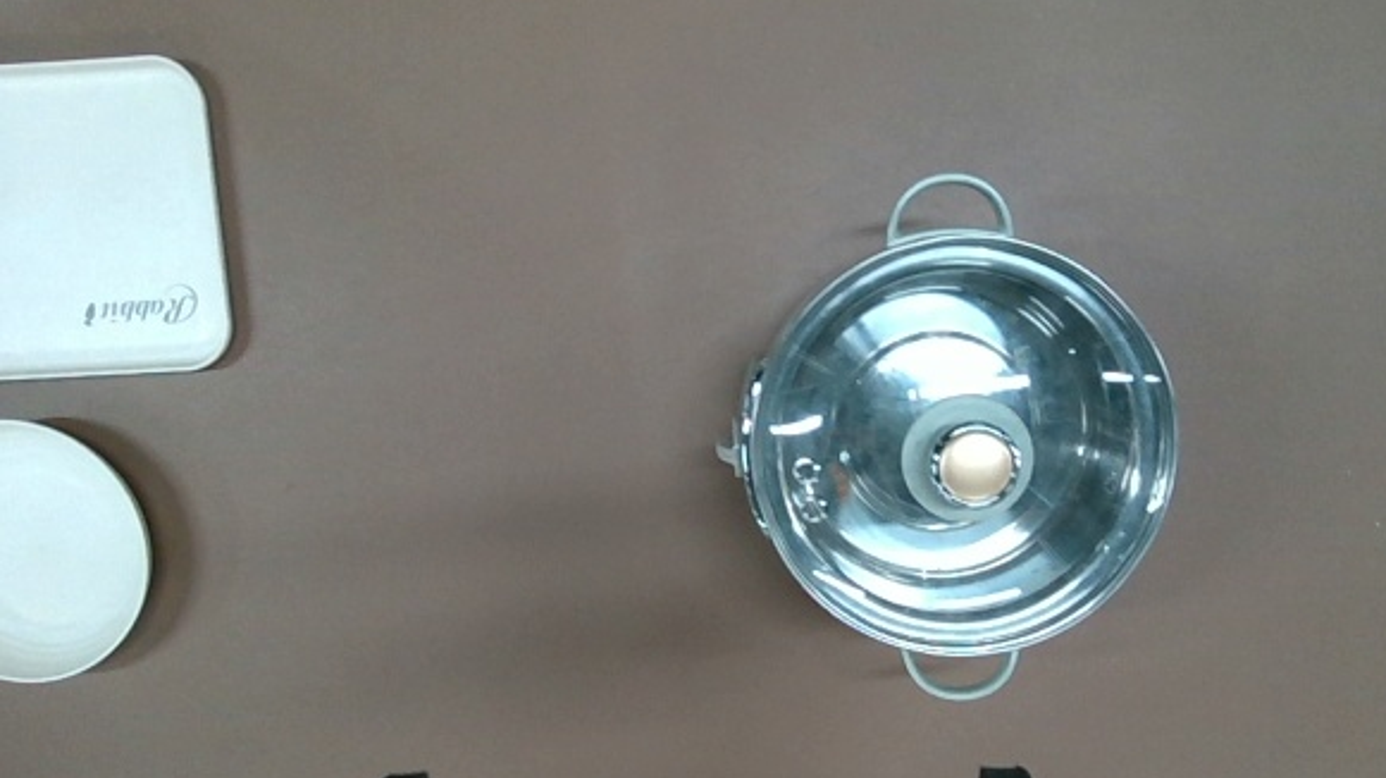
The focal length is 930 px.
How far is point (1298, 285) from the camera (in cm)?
63.1
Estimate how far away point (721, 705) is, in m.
0.693
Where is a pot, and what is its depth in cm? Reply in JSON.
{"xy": [960, 454], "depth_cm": 47.3}
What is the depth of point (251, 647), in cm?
70.5
